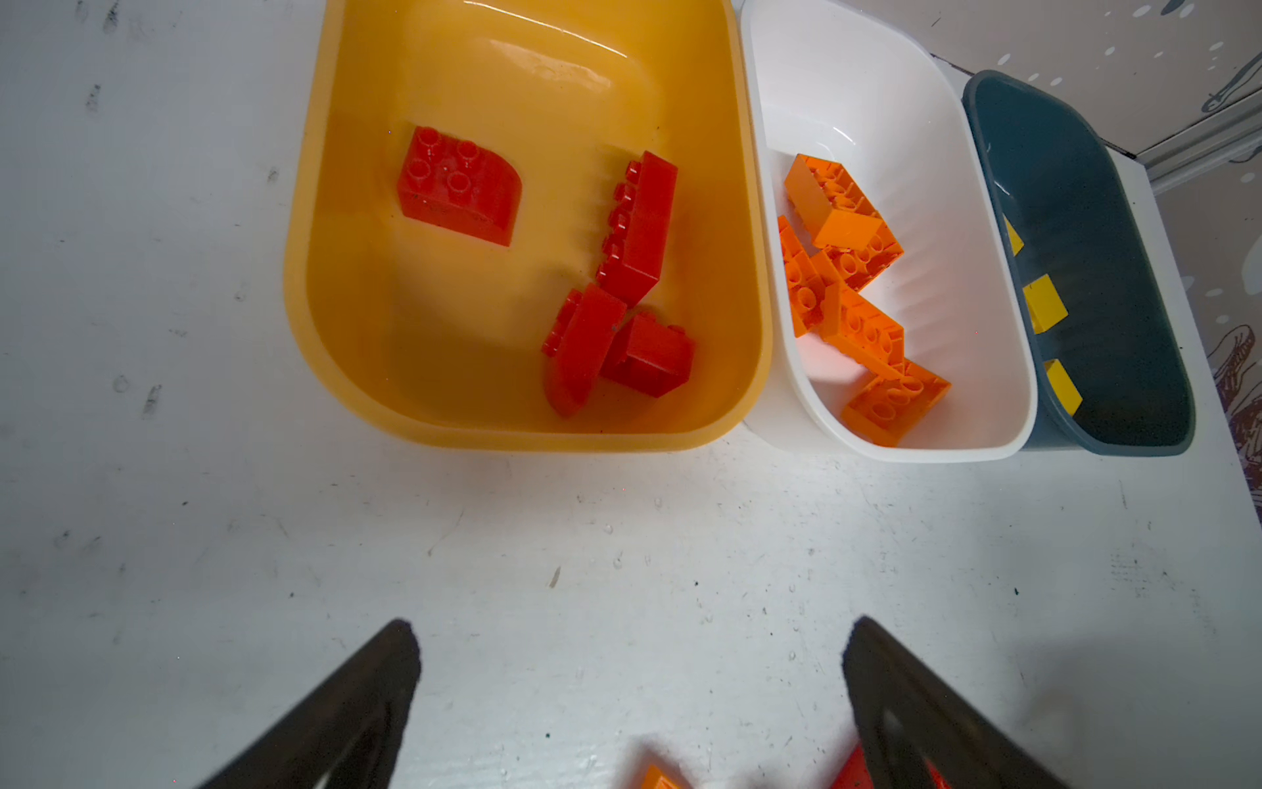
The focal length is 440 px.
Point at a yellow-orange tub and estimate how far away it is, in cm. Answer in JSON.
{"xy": [533, 441], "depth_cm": 13.4}
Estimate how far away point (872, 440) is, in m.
0.246
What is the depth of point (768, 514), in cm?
23.3
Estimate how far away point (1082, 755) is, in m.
0.270
